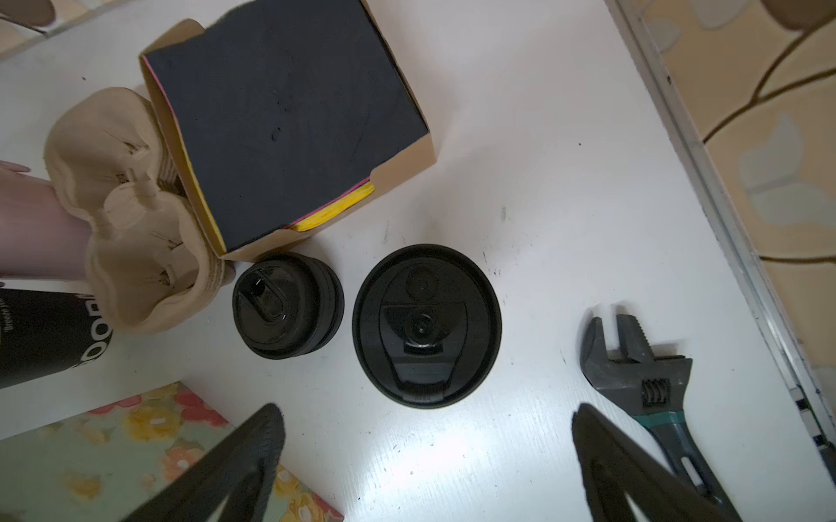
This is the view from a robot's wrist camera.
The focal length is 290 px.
the dark sheet located at (294, 107) lateral displacement from the gripper axis:
120 mm left.
the cardboard box located at (416, 156) sideways distance from gripper:
9 mm left.
the dark sheet located at (294, 107) above/below tool axis (wrist cam):
82 mm up.
approach-axis distance from the fingertips to the cardboard box located at (416, 156):
211 mm.
viewer distance to the dark sheet located at (294, 107):
263 mm.
the cardboard box located at (416, 156) vertical misalignment, end effector frame:
45 mm up.
